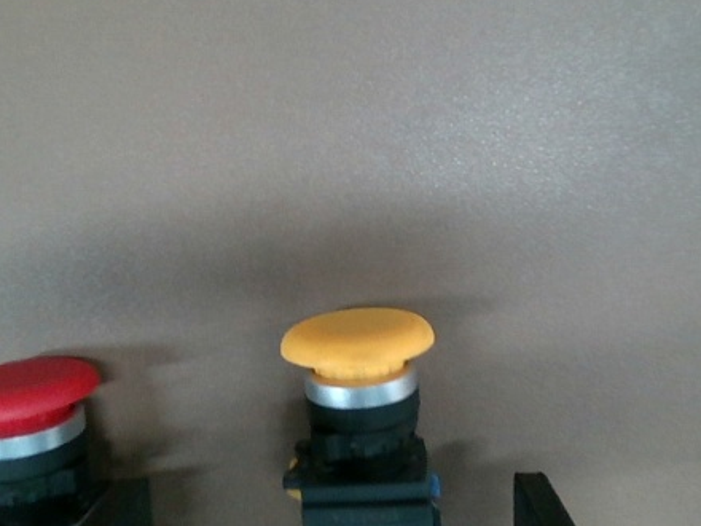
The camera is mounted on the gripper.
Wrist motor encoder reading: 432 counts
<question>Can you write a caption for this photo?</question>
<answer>Two mushroom-head push buttons, one yellow and one red, against a plain grey surface.</answer>
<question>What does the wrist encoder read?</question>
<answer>The wrist motor encoder reads 432 counts.</answer>
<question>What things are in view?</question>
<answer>A yellow mushroom-shaped push button, part of a red one, and a dark piece at the bottom edge are seen against a grey surface.</answer>
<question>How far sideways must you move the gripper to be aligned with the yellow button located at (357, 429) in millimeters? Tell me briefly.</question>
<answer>7 millimeters to the right, approximately.</answer>
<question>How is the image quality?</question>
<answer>Slightly soft and grainy</answer>
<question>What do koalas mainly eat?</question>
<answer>Koalas mainly eat eucalyptus leaves.</answer>
